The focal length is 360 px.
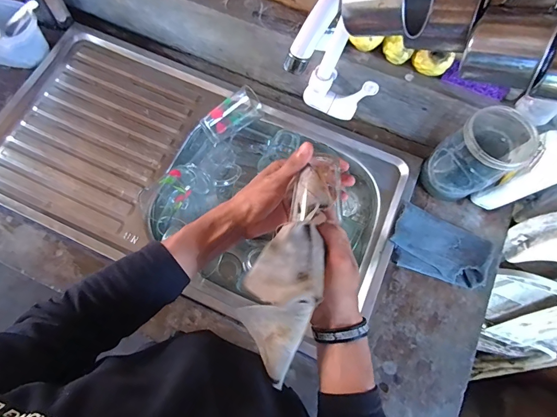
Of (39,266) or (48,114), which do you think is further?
(48,114)

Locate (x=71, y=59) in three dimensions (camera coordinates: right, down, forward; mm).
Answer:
(-432, -311, 713)

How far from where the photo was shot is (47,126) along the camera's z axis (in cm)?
64.8

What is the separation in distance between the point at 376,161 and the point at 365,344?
0.387 m

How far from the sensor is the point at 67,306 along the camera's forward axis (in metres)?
0.359

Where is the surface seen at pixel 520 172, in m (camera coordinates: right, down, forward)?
(0.355, -0.052, 0.588)

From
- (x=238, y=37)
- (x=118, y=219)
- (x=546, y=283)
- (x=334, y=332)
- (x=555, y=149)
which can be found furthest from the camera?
(x=546, y=283)

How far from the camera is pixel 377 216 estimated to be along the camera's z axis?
0.666 m

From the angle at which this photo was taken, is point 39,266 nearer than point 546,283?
Yes

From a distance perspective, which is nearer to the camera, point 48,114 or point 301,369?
point 301,369

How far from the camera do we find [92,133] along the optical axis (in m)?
0.654

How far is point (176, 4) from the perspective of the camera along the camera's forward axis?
0.654m

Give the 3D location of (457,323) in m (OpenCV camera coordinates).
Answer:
(0.282, 0.185, 0.614)

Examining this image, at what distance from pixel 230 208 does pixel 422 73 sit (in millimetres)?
399

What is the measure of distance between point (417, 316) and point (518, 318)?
384mm

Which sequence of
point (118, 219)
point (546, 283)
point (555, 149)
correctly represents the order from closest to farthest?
1. point (555, 149)
2. point (118, 219)
3. point (546, 283)

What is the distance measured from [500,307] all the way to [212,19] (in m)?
0.849

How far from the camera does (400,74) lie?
2.052ft

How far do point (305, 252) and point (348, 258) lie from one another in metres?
0.050

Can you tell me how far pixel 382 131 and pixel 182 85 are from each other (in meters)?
0.401

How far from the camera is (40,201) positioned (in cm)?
59.0

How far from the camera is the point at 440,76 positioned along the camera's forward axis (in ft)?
2.022

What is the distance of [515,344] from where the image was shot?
942 millimetres
